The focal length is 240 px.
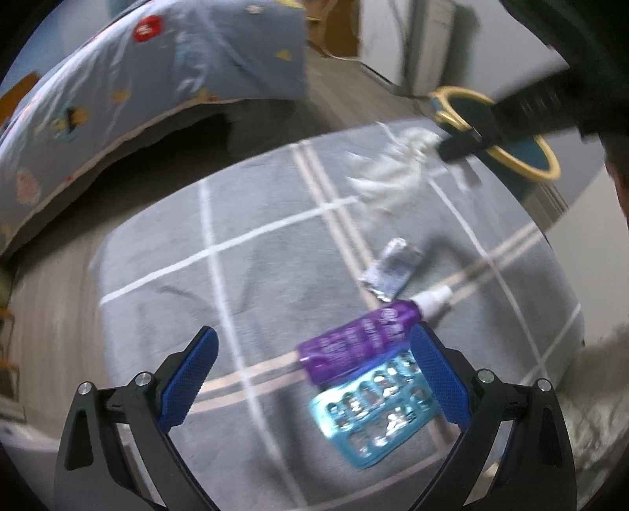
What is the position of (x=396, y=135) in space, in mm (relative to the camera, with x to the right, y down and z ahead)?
(110, -168, 283)

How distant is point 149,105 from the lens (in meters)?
0.375

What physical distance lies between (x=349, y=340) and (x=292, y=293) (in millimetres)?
66

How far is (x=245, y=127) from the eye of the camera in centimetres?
53.9

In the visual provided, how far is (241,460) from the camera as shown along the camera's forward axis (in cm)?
12.9

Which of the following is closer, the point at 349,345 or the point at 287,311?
the point at 349,345

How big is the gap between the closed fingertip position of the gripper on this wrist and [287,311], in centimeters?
6.1

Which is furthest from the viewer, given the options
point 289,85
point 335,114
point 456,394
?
point 335,114

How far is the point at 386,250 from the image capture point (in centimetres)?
20.3

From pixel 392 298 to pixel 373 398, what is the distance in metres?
0.080

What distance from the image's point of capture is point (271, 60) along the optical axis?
38.3 cm

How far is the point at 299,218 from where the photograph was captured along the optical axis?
0.746 feet

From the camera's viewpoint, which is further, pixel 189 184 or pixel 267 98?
pixel 189 184

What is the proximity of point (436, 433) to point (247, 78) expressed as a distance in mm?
632

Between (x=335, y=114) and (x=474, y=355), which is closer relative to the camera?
(x=474, y=355)

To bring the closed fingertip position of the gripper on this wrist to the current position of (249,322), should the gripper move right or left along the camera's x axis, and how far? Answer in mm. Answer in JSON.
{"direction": "left", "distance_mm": 52}

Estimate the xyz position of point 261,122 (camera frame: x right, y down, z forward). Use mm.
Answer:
(-143, -365, 558)

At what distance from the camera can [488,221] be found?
0.218 m

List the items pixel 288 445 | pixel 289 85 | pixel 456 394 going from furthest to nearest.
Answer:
pixel 289 85 > pixel 288 445 > pixel 456 394

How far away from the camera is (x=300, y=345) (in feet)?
0.498

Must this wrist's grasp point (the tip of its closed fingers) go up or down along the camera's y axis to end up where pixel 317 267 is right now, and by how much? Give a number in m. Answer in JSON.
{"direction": "up", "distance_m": 0.028}

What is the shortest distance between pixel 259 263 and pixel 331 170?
0.427 ft

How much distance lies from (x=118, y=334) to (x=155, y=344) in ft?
0.175

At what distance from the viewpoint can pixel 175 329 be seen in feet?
0.588

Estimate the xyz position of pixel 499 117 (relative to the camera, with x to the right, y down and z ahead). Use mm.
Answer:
(81, -63, 69)

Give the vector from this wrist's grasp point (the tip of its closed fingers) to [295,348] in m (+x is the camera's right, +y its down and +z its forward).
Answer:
(-0.014, 0.032, 0.042)

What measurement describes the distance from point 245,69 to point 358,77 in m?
0.776
